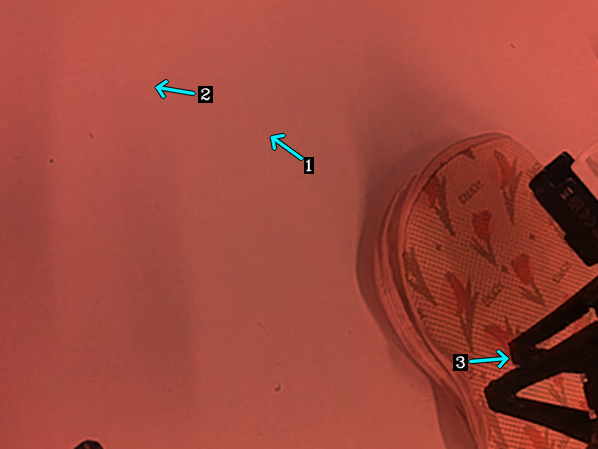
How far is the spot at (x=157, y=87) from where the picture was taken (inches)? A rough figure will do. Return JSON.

{"value_in": 16}

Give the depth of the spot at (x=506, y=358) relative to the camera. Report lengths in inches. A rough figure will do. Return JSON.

{"value_in": 13}

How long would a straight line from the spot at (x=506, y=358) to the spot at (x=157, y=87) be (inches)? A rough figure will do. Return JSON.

{"value_in": 13}

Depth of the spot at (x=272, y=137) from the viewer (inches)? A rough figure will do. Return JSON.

{"value_in": 16}

